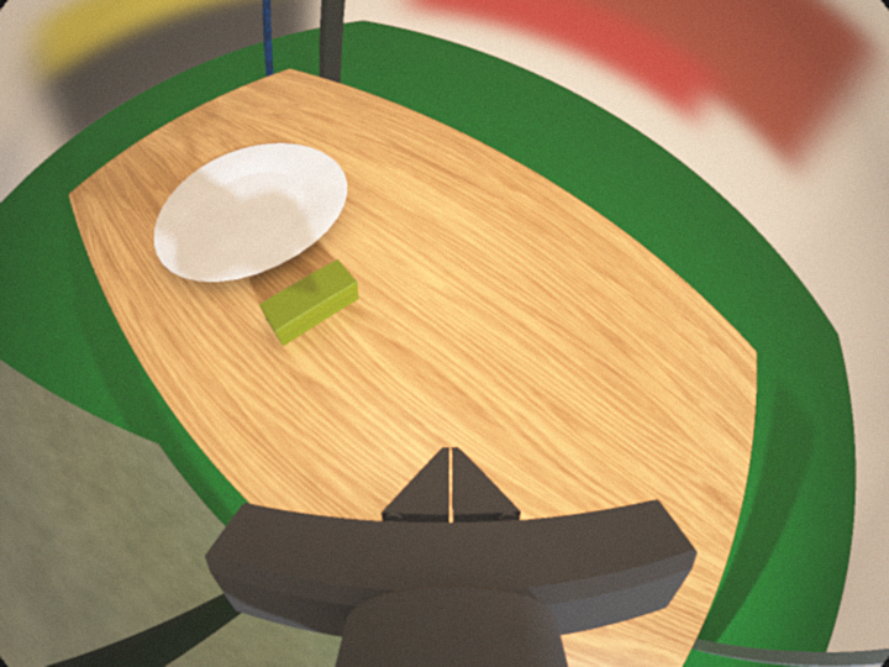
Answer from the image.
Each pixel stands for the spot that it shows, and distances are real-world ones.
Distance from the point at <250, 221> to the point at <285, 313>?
15 centimetres
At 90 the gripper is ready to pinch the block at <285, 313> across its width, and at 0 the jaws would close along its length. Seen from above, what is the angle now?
42 degrees
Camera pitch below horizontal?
60 degrees
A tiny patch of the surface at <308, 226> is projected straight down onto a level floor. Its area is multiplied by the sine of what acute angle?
75 degrees
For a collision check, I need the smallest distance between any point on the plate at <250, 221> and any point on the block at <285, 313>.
4 centimetres
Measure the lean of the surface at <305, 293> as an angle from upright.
90 degrees
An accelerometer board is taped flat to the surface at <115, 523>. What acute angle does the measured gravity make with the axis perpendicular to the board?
90 degrees
